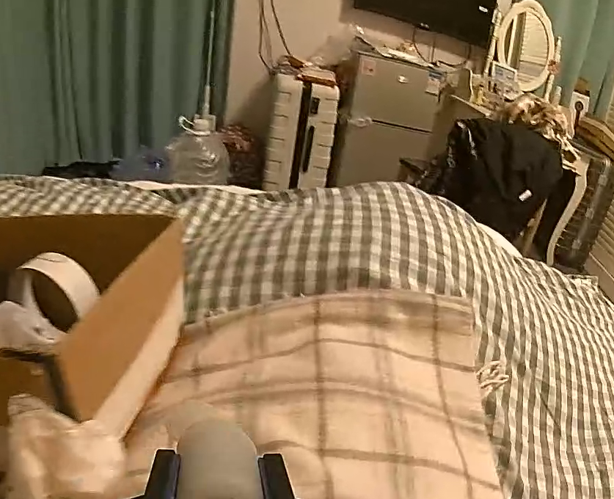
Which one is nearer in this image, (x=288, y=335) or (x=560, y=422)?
(x=288, y=335)

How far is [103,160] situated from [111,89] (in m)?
0.407

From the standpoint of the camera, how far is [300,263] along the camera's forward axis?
398 mm

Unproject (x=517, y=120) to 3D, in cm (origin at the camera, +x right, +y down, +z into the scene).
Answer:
(71.4, -45.8, 137.1)

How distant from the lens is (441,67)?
84.43 inches

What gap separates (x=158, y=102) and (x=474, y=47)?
1686mm

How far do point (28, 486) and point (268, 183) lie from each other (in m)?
1.940

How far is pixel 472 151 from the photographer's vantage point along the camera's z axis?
1.324 metres

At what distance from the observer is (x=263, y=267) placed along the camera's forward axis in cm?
40.1

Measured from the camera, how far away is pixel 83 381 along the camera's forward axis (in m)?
0.189

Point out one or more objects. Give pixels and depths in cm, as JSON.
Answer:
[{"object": "plush toy", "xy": [61, 463], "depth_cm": 14.7}, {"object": "translucent white bottle", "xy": [218, 486], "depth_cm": 9.0}, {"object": "box", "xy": [42, 326], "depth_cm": 27.6}, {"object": "cream plaid blanket", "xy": [329, 384], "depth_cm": 27.5}, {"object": "grey checked duvet", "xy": [549, 332], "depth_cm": 43.7}, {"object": "small fridge", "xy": [387, 119], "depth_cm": 195.8}]

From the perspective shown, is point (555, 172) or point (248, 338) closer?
point (248, 338)

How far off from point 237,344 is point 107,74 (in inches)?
88.07

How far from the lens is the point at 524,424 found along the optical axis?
1.158 feet

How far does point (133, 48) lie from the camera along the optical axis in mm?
2047

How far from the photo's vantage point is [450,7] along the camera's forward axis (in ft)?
6.598

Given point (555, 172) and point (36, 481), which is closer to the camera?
point (36, 481)

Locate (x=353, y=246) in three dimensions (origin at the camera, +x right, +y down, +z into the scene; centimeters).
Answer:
(4.2, -0.4, 40.4)
